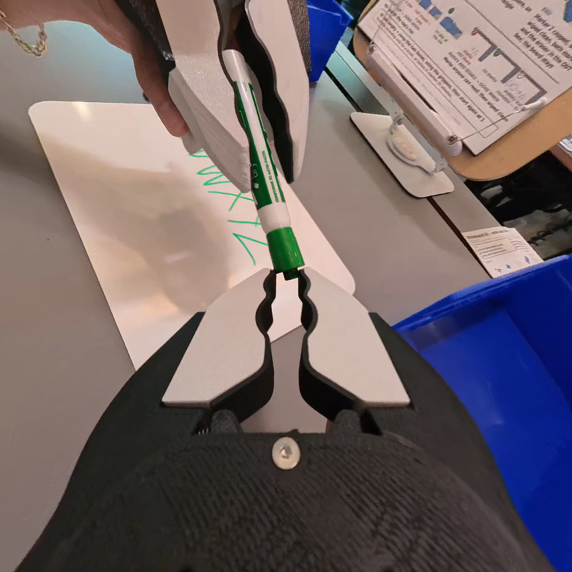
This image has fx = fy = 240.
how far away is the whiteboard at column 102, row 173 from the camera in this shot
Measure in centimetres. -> The camera is 23.1 cm from the whiteboard at column 102, row 173.
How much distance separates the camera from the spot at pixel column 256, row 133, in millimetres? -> The spot at pixel column 256, row 133 sits about 122 mm away.
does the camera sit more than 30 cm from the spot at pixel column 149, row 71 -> No.
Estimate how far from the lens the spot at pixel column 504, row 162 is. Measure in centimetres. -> Its depth is about 30.5 cm.
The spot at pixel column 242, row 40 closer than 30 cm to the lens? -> Yes.
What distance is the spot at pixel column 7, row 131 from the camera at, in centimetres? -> About 21.6 cm.
